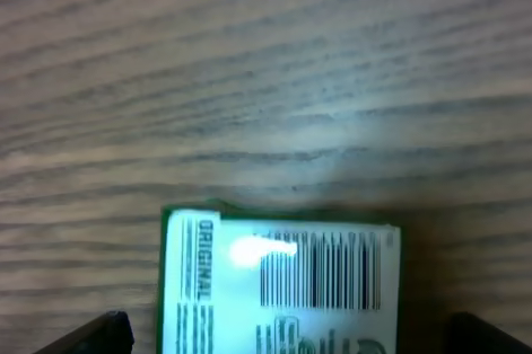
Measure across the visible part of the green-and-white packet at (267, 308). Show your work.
Actual span ≈ 5.1 cm
Endpoints: (159, 304), (397, 313)
Apparent span = sqrt((397 - 159)^2 + (313 - 304)^2) = 238 px
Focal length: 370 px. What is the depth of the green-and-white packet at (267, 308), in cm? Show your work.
Distance = focal length * actual span / apparent span = 370 * 5.1 / 238 = 7.9 cm
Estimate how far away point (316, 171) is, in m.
0.10
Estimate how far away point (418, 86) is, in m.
0.10
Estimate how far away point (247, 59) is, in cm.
10.7
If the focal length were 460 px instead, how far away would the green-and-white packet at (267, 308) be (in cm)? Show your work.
Distance = focal length * actual span / apparent span = 460 * 5.1 / 238 = 9.9 cm
